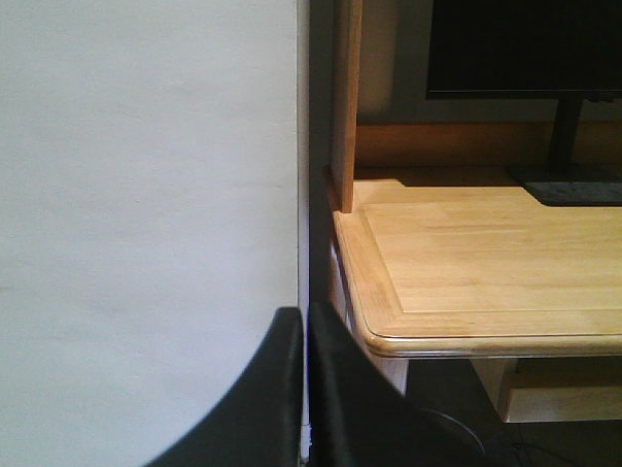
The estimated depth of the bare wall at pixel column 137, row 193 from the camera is 71.7 cm.
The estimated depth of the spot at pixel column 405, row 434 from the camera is 7.0 cm.
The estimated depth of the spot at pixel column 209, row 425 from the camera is 7.3 cm.
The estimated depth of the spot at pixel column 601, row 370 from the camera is 50.9 cm.
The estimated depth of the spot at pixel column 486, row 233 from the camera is 67.5 cm.
